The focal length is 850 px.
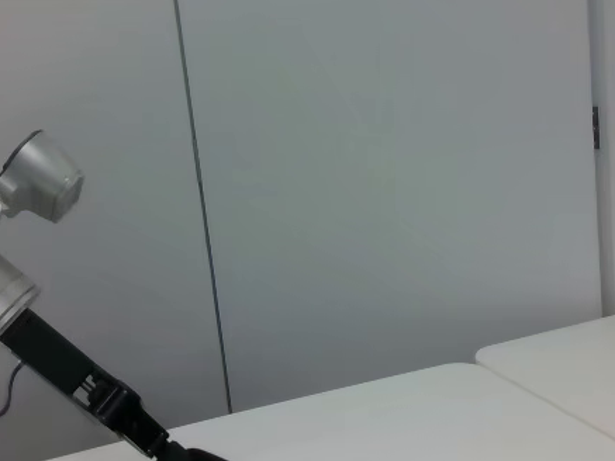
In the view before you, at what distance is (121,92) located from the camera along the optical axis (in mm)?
821

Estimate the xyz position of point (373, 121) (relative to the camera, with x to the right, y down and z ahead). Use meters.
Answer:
(0.065, -0.107, 0.830)

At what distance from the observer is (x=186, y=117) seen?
0.833 m

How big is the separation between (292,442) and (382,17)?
1.308ft

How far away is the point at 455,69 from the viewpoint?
81.8 cm

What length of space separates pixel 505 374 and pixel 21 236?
1.580 ft

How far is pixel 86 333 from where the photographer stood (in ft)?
2.899

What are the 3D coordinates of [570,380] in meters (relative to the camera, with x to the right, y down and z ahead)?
(0.219, 0.125, 0.728)

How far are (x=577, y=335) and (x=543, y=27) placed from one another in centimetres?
29.5

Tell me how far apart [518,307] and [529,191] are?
0.119 meters

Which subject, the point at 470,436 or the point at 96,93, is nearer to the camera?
the point at 470,436

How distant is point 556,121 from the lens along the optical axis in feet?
2.756

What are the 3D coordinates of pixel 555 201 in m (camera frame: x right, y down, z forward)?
(0.246, -0.029, 0.859)

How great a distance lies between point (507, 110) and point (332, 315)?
0.884ft

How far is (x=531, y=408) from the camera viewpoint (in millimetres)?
683

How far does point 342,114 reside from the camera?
0.828 meters

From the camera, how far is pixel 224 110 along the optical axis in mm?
828

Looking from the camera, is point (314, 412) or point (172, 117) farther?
point (172, 117)

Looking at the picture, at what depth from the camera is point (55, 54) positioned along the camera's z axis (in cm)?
80.4

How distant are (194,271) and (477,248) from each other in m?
0.289

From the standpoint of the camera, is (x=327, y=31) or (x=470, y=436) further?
(x=327, y=31)
